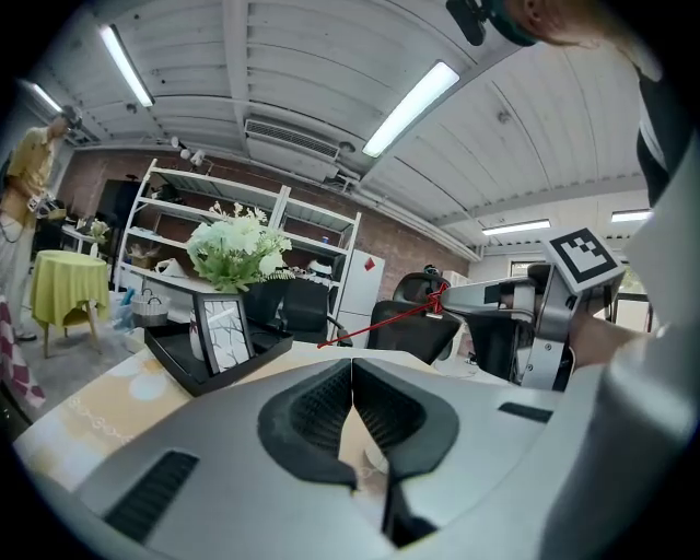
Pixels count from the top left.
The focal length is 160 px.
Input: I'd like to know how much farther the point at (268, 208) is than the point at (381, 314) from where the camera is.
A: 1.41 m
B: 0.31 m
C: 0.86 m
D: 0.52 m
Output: A
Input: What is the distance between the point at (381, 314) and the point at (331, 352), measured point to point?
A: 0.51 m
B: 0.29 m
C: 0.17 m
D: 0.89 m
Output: B
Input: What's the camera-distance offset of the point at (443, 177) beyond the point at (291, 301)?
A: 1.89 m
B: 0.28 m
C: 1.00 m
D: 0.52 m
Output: D
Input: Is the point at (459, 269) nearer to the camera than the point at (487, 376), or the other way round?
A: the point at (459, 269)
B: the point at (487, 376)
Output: B
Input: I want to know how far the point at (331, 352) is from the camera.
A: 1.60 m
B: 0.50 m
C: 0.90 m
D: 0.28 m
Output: B
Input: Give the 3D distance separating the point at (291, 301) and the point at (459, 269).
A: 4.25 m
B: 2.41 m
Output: A
